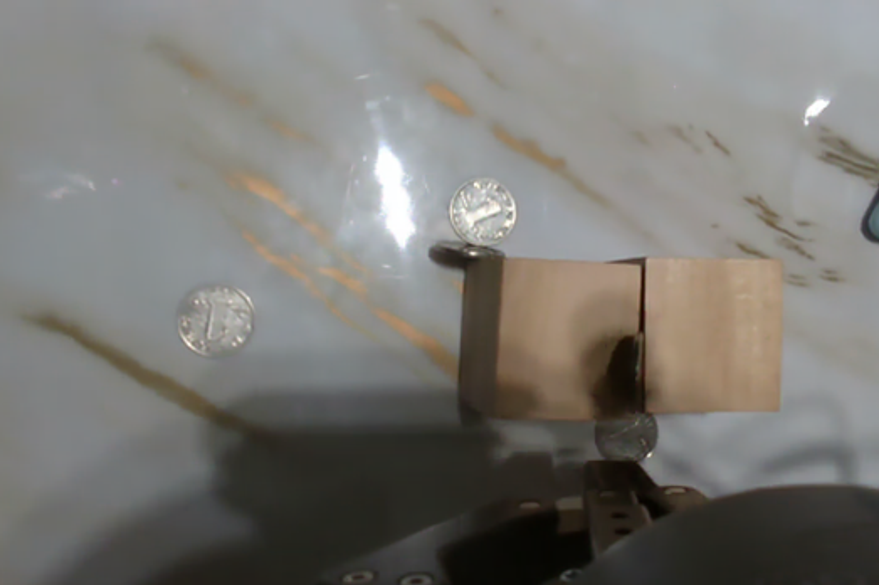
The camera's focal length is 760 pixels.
**Question:** open gripper how much for the small grey coin at <214, 308>?
**Answer:** 2.4 centimetres

